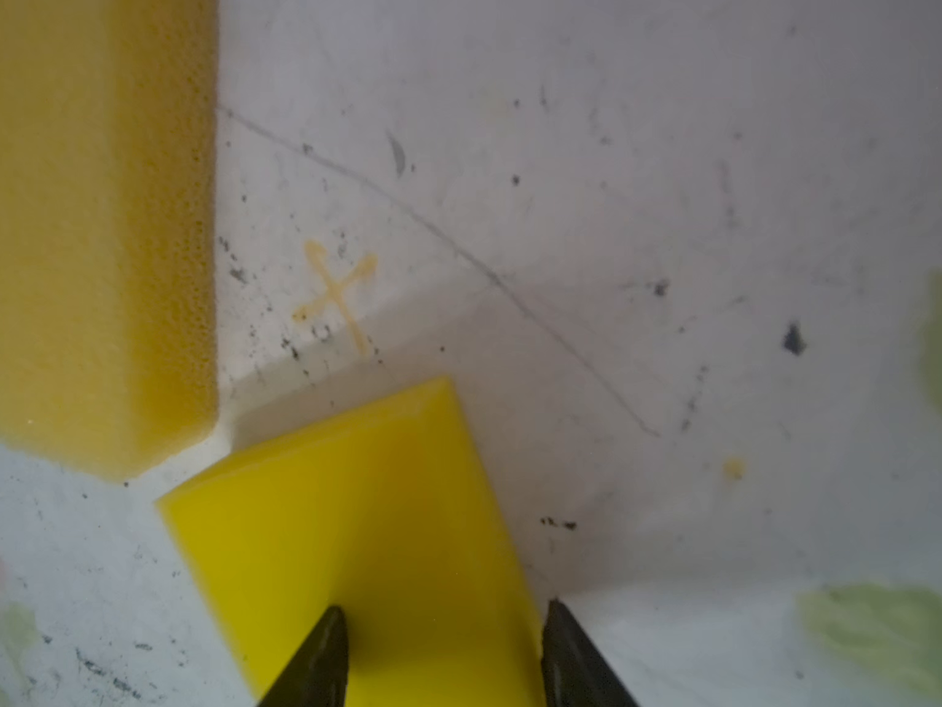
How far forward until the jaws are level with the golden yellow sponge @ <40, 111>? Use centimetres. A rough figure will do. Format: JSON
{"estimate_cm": 3}
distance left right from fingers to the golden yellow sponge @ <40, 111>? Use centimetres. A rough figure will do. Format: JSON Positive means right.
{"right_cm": -7}
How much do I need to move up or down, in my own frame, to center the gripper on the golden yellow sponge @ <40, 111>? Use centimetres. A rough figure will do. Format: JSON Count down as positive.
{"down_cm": -10}
